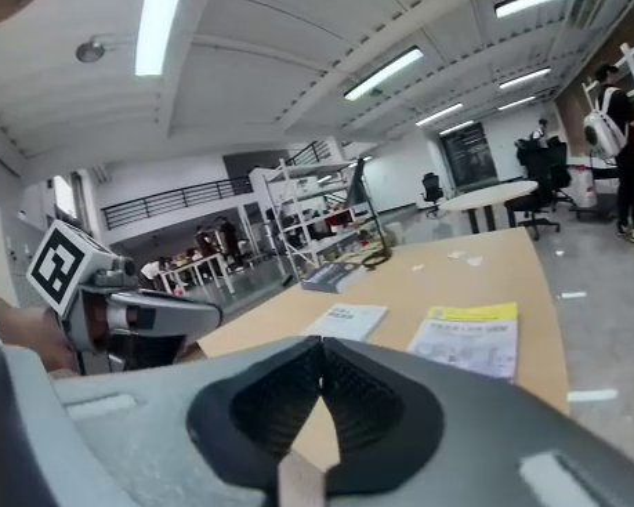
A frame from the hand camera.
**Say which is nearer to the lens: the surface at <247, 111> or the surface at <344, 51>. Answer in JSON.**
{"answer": "surface at <344, 51>"}

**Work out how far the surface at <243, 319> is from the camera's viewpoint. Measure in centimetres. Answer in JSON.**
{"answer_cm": 84}

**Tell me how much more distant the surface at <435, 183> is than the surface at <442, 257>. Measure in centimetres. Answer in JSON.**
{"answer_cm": 424}

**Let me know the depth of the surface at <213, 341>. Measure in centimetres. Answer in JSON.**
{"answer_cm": 72}

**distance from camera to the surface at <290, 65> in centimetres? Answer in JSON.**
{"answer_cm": 192}

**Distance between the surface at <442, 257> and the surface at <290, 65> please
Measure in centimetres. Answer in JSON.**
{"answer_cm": 265}

